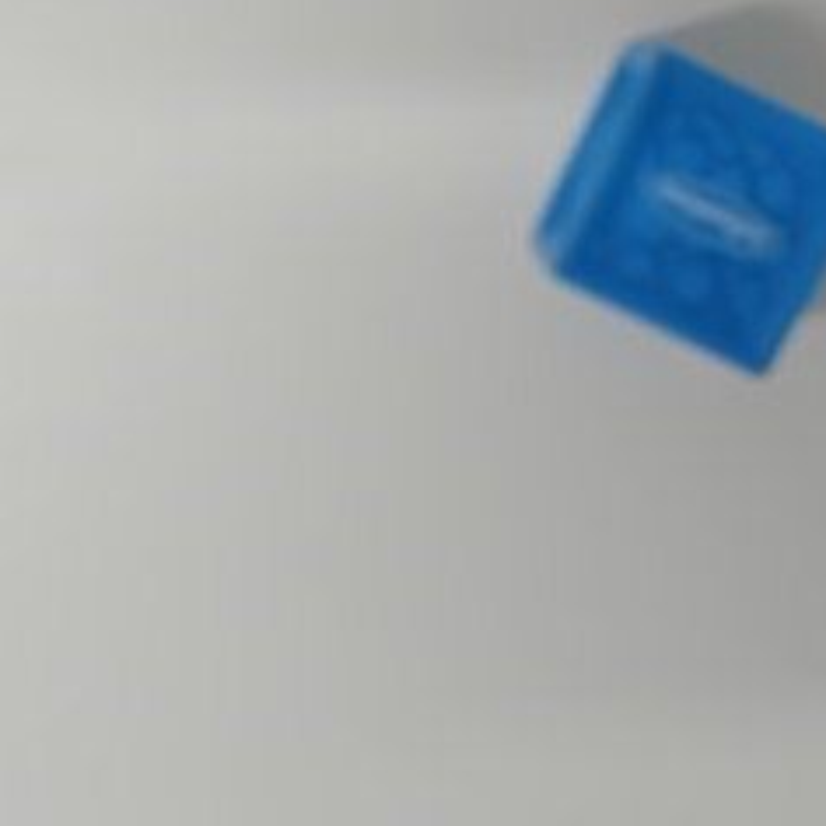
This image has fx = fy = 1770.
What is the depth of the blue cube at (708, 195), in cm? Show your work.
Real size: about 5.2 cm
Opposite edges: (648, 317), (759, 95)
Size in pixels = sqrt((759 - 648)^2 + (317 - 95)^2) = 248 px
Distance = focal length * real size / size in pixels = 1770 * 5.2 / 248 = 37.1 cm
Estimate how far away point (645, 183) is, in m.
0.38
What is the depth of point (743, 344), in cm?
38.6
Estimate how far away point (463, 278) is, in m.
0.43
